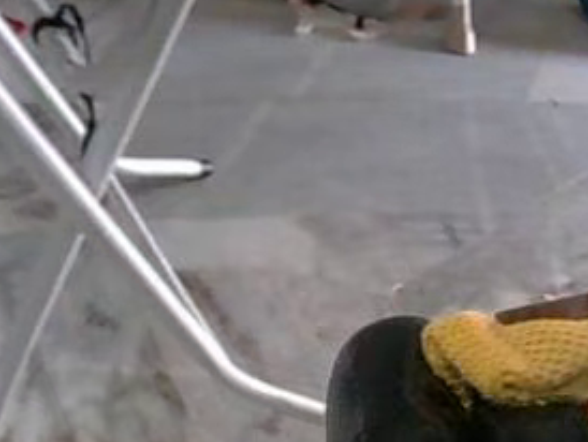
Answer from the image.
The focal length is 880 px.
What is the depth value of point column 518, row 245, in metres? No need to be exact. about 1.27 m
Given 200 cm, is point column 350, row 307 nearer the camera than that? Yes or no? yes
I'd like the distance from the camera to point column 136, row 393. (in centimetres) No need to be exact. about 100 cm
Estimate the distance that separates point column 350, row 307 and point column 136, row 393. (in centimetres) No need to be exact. about 30 cm
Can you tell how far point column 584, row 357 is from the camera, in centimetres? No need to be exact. about 7 cm
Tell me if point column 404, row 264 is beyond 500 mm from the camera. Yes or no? yes
